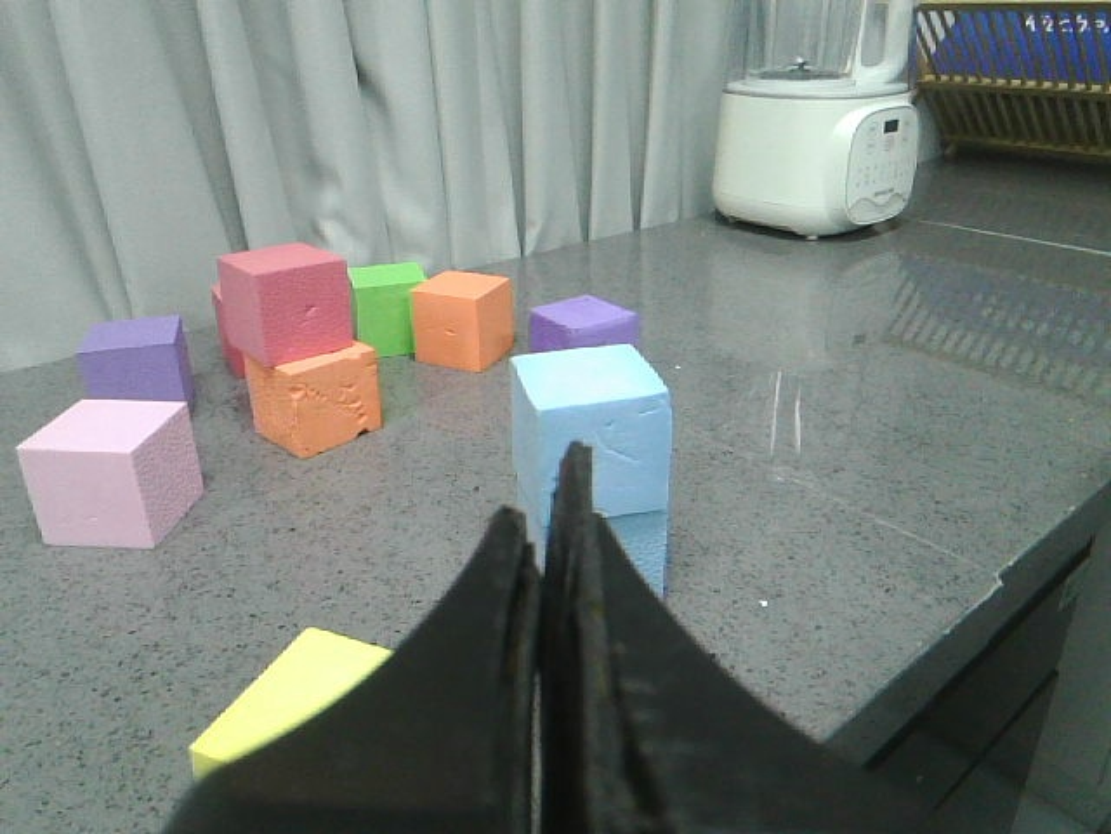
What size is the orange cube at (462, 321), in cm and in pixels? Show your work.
Real span ≈ 8.2 cm
Opposite edges: (462, 271), (462, 369)
Span in the image = 369 - 271 = 98 px
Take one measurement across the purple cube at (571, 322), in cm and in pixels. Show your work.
Real span ≈ 8.0 cm
Opposite edges: (530, 326), (637, 318)
Span in the image = √((637 - 530)² + (326 - 318)²) = 107 px
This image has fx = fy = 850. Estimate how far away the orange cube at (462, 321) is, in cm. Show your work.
Distance from the camera = focal length · real span / span in the image = 850 · 8.2 / 98 = 71.1 cm
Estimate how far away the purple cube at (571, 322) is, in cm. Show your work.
Distance from the camera = focal length · real span / span in the image = 850 · 8.0 / 107 = 63.6 cm
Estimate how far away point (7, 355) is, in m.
0.691
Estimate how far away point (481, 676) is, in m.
0.076
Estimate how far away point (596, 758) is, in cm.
7.1
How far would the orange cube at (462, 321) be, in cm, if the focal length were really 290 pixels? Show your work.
Distance from the camera = focal length · real span / span in the image = 290 · 8.2 / 98 = 24.3 cm
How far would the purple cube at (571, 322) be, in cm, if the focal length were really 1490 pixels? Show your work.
Distance from the camera = focal length · real span / span in the image = 1490 · 8.0 / 107 = 111.4 cm
